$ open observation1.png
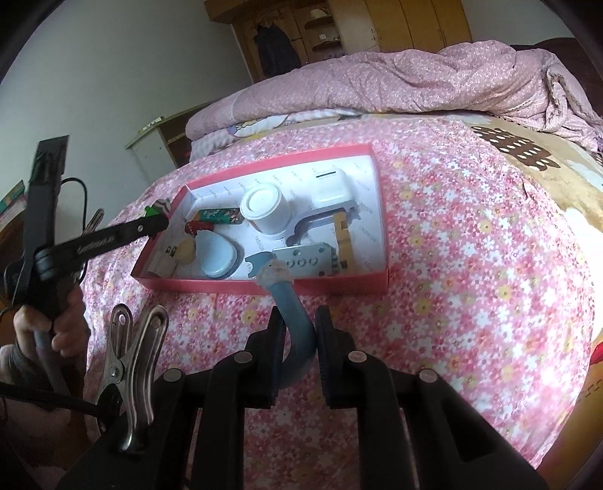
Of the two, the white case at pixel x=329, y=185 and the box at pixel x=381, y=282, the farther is the white case.
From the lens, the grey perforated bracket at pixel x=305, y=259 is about 0.199 meters away.
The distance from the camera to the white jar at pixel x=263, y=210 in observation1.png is 0.199 meters.
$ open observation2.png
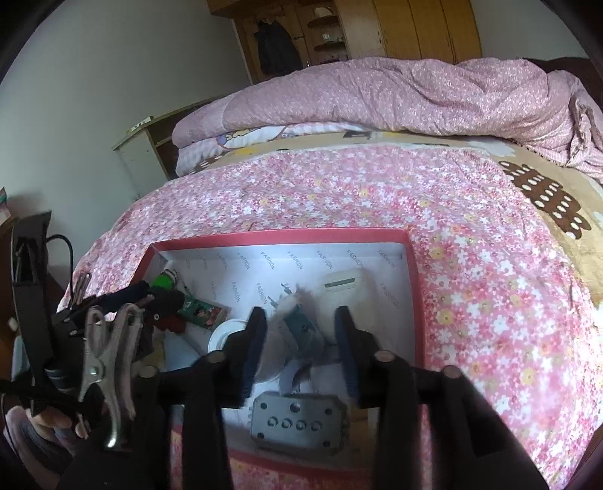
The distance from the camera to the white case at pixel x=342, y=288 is 0.162 meters.
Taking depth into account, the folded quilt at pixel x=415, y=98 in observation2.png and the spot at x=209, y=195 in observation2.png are 0.565 meters apart.
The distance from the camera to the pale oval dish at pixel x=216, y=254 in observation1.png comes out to 0.226 meters.
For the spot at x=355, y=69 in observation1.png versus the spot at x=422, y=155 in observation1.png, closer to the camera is the spot at x=422, y=155 in observation1.png.
